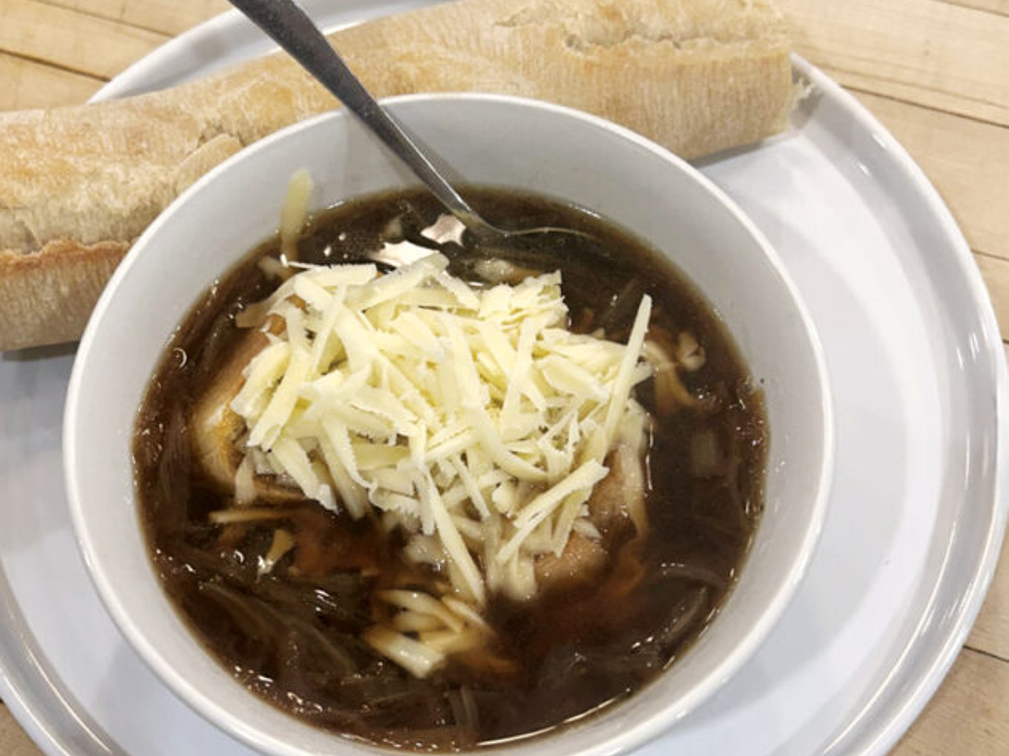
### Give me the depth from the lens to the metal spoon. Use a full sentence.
Looking through the camera, the metal spoon is about 356 mm away.

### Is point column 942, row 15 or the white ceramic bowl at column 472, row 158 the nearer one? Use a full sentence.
Of point column 942, row 15 and the white ceramic bowl at column 472, row 158, the camera is closer to the white ceramic bowl at column 472, row 158.

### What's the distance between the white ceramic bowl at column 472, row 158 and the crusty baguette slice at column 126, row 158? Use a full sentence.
The white ceramic bowl at column 472, row 158 and the crusty baguette slice at column 126, row 158 are 76 mm apart.

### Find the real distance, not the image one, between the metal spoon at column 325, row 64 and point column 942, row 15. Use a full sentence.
As the crow flies, the metal spoon at column 325, row 64 to point column 942, row 15 is 176 mm.

